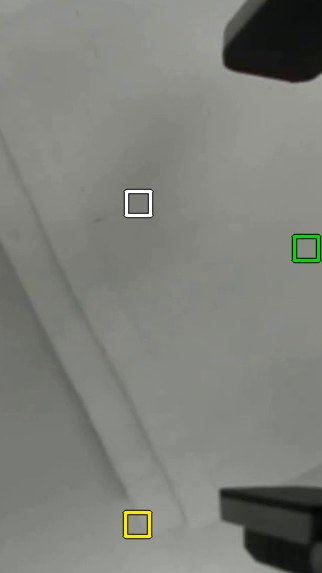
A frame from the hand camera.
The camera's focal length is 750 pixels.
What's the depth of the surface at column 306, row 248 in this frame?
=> 26.2 centimeters
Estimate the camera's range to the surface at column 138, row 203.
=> 25.9 centimeters
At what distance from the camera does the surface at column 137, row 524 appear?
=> 24.6 centimeters
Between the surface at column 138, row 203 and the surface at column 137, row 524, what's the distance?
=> 10.7 centimeters
